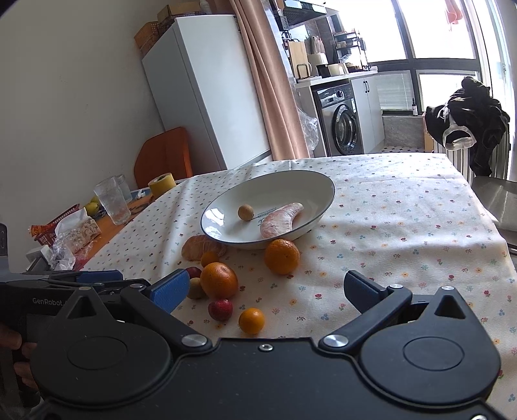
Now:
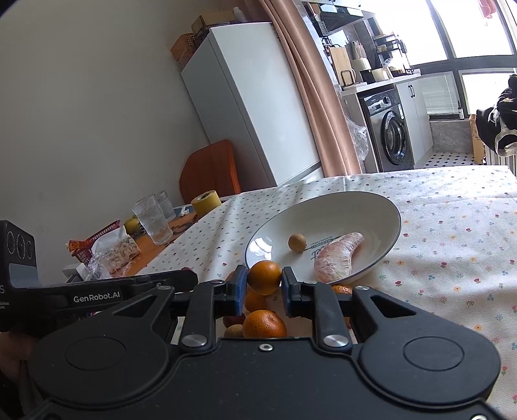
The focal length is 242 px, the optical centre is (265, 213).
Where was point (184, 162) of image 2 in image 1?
[139, 148]
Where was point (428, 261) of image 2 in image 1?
[359, 225]
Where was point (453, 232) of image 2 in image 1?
[384, 203]
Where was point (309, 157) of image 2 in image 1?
[260, 145]
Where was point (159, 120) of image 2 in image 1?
[117, 107]
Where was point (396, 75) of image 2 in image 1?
[353, 70]
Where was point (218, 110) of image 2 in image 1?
[175, 97]
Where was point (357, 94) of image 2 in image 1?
[311, 87]
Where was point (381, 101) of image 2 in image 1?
[335, 94]
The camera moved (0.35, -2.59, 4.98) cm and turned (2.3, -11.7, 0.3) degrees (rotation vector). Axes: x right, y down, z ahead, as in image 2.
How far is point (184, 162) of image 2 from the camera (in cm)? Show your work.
Match in image 1: (139, 148)
Lens distortion: too large to triangulate
Depth by eye ≈ 139.2 cm
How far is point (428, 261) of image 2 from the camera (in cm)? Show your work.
Match in image 1: (359, 225)
Lens distortion: too large to triangulate
Depth by eye ≈ 21.2 cm
